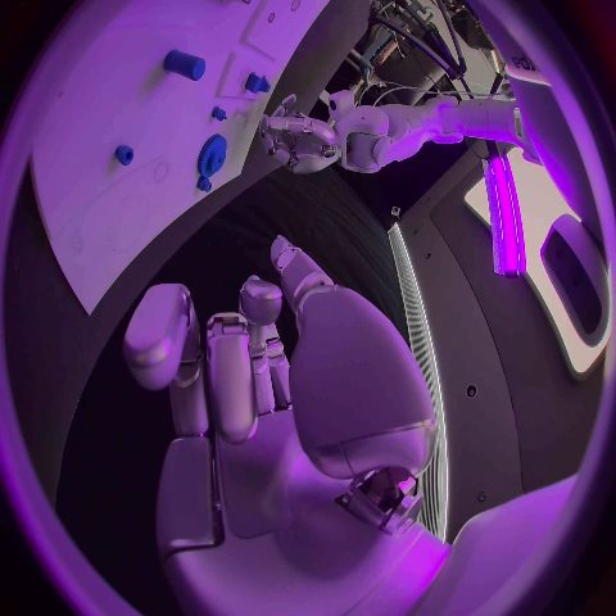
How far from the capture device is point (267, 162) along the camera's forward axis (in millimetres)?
528

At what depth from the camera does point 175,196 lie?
0.645ft

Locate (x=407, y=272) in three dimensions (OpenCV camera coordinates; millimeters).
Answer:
(1303, -357, 1931)

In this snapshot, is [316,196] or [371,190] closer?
[316,196]

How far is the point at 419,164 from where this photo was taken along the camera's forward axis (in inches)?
78.53

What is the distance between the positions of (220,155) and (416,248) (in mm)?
2417

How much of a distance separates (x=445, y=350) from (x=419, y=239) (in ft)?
4.433

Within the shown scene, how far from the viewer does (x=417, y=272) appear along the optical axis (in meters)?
1.796

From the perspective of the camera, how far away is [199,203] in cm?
29.7

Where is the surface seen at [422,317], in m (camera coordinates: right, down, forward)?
(1.207, 0.077, 1.511)

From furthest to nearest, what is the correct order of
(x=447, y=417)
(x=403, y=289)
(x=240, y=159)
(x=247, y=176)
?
(x=403, y=289), (x=447, y=417), (x=247, y=176), (x=240, y=159)

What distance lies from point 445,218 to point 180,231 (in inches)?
103.05

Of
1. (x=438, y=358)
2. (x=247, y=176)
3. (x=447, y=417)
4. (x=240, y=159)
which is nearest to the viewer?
(x=240, y=159)

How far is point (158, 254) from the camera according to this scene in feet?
0.788

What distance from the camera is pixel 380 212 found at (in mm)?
2715

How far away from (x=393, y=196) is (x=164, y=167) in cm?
312.3

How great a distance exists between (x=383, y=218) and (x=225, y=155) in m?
3.162

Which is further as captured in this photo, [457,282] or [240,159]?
[457,282]

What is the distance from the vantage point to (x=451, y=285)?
1352mm

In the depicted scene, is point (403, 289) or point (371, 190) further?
point (371, 190)

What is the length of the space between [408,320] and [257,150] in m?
1.821

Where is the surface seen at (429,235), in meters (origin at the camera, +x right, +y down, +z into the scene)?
(1.639, -0.760, 1.836)

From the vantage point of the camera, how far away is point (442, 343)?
123.6cm
